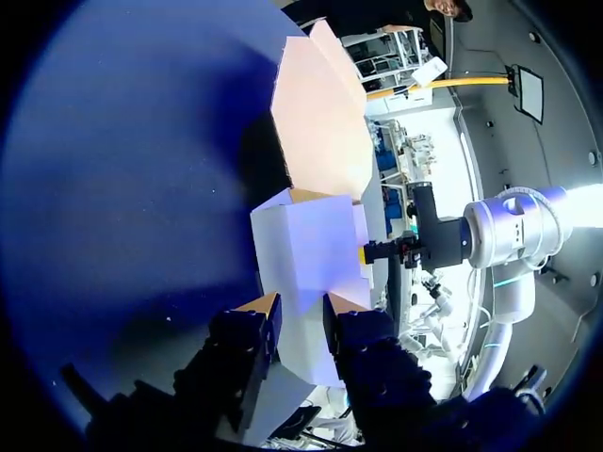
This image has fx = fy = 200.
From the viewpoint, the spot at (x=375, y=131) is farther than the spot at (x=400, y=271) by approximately 89.4 in.
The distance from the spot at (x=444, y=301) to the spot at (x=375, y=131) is 132.1 in.
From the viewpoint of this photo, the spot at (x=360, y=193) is 10.8 in away.
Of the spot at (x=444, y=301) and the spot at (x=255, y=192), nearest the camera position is the spot at (x=255, y=192).
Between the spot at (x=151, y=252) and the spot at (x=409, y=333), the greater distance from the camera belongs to the spot at (x=409, y=333).
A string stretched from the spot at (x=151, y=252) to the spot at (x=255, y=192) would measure 3.7 in.
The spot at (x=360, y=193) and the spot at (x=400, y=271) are 44.7 in apart.
